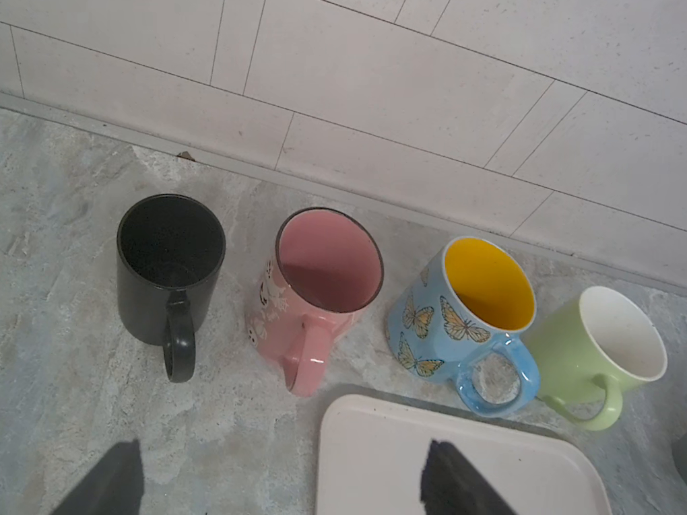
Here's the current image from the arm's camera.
**Question:** To open up space between the gripper and the handle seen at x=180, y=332, which way should the gripper move sideways?
**Answer:** Right

**Question:** Is the black mug seen at x=171, y=244 located right of the jaws in this frame?
**Answer:** No

**Question:** Keeping the handle where it is, which way must the pink mug seen at x=324, y=278 be moved to reach it, right or left?
**Answer:** Left

**Question:** To place the handle at the black mug seen at x=171, y=244, would a person move it down or up in the picture?
**Answer:** Up

